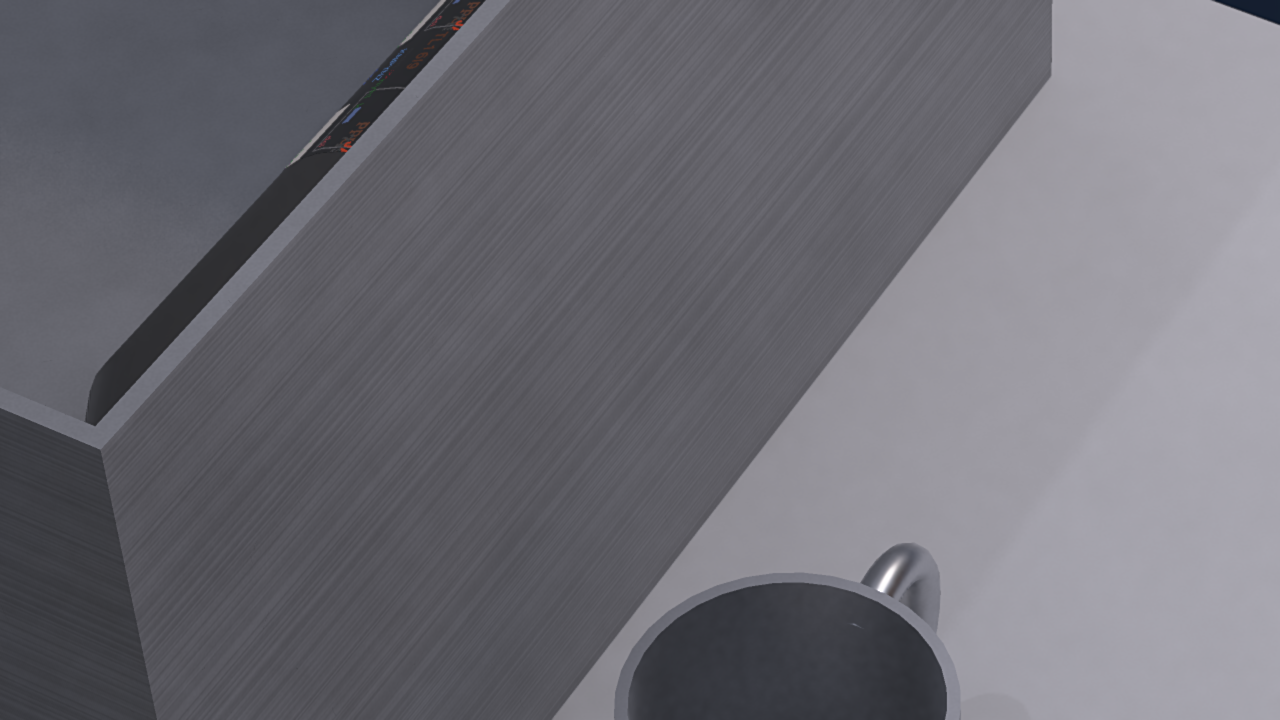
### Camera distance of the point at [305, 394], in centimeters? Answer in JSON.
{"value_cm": 92.0}

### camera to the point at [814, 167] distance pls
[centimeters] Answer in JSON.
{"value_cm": 111.6}

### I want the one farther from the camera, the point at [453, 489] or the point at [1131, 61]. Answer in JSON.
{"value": "point at [1131, 61]"}

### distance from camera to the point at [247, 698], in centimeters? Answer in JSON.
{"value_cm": 94.3}

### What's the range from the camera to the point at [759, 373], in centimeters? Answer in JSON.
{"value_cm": 113.0}

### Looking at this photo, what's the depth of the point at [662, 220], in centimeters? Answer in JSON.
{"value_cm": 104.7}

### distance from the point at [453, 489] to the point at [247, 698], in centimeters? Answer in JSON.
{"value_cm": 8.0}

